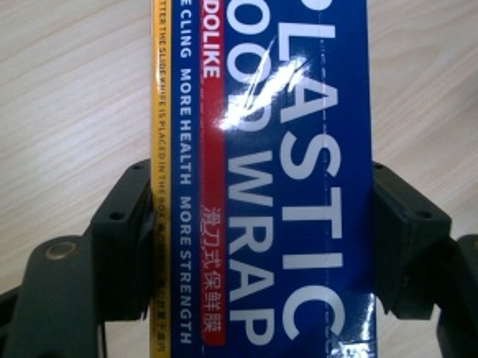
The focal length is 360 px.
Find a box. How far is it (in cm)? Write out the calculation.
Location: (261, 158)
Edge pixels: (153, 160), (370, 160)
Size in the image = 370 - 153 = 217 px
Real size ≈ 5.3 cm
Distance = focal length × real size / size in the image = 360 × 5.3 / 217 = 8.8 cm
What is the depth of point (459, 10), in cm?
26.8
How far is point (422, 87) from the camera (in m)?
0.264
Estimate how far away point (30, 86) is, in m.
0.215
